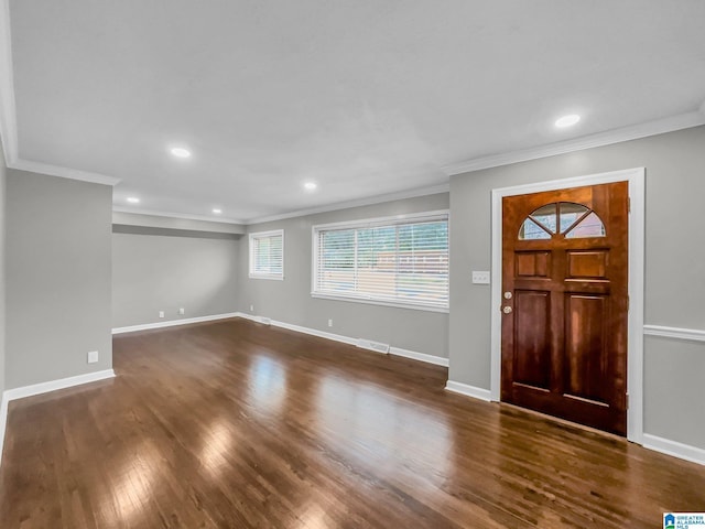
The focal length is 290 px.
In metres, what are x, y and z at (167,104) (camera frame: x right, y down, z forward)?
(-1.23, -1.07, 1.92)

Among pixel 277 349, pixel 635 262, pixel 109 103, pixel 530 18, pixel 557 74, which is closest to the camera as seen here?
pixel 530 18

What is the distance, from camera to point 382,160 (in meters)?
3.03

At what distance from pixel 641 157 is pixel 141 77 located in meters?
3.54

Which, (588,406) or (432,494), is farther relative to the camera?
(588,406)

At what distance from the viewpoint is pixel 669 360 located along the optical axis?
7.07 feet

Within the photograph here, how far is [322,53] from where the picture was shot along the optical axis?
1467mm

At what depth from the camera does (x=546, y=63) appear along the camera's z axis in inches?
60.4

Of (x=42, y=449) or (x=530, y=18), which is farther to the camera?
(x=42, y=449)

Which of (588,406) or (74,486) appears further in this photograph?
(588,406)

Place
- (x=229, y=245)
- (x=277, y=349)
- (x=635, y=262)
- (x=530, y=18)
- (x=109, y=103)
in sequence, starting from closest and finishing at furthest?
1. (x=530, y=18)
2. (x=109, y=103)
3. (x=635, y=262)
4. (x=277, y=349)
5. (x=229, y=245)

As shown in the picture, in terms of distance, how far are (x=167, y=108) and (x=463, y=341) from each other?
132 inches

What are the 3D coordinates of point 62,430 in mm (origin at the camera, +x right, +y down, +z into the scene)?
(-2451, 1400, 2432)

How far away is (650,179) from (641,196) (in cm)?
14

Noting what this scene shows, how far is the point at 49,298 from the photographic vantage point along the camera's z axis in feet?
10.4

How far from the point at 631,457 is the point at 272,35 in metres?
3.52

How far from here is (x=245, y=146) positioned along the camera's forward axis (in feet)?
8.64

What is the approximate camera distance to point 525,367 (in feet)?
9.05

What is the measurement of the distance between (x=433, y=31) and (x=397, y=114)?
757mm

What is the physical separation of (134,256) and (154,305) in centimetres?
111

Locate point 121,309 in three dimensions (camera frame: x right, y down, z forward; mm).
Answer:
(-4614, 892, 5758)

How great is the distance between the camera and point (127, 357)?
4262 mm

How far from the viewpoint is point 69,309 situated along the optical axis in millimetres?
3305
